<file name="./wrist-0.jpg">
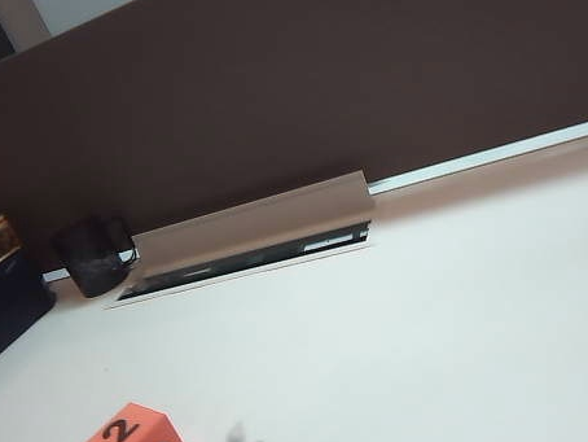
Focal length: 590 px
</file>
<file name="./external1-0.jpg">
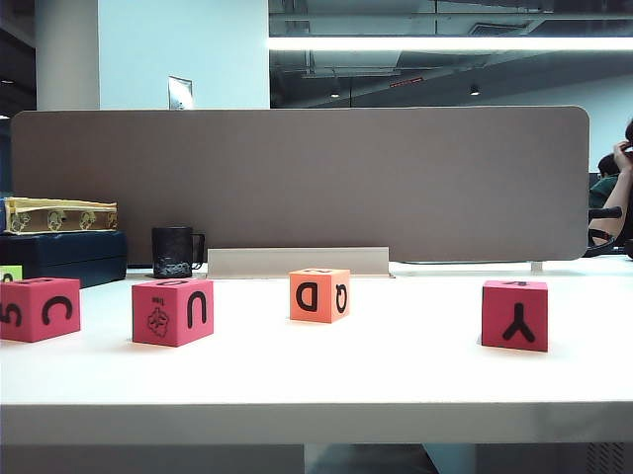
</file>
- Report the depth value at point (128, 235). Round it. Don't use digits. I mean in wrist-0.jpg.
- Ninety-one centimetres.
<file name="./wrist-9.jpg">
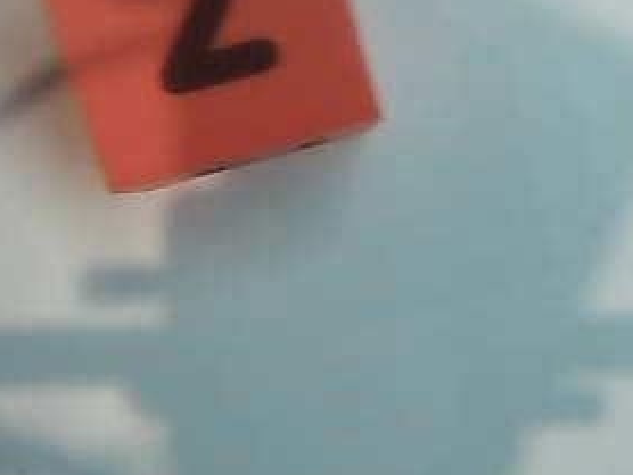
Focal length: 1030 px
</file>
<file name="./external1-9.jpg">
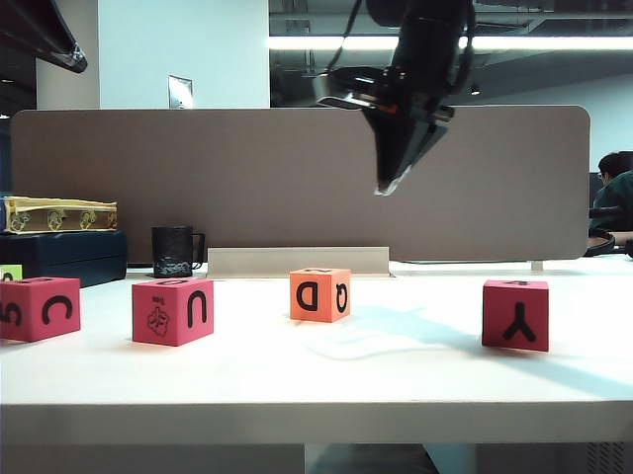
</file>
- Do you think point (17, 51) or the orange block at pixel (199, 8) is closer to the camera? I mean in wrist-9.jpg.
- The orange block at pixel (199, 8).
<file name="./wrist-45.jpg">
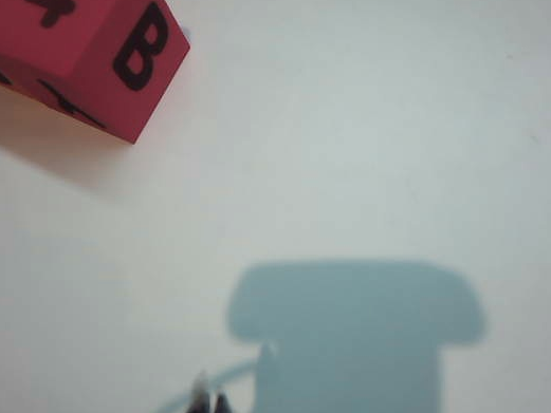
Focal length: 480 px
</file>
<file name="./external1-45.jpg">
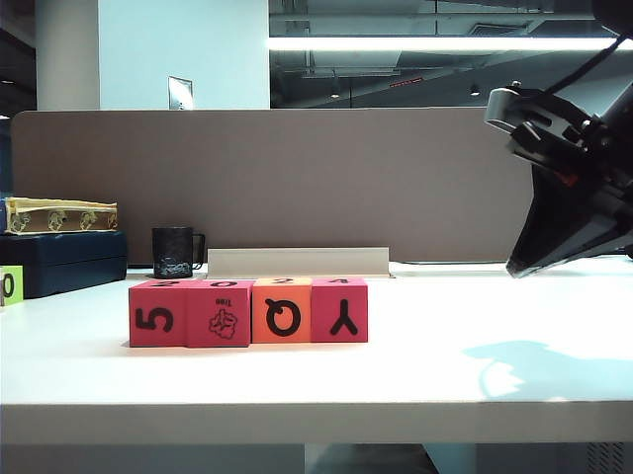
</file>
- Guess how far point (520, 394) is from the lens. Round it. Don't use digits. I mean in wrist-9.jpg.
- Twenty-three centimetres.
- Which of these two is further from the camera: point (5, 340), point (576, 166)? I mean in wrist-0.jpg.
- Point (5, 340).
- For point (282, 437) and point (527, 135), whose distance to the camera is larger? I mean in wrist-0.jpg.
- Point (527, 135).
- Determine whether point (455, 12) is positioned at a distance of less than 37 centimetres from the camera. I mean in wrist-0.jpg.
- Nope.
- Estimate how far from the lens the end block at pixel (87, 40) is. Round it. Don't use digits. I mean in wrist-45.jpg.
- Sixteen centimetres.
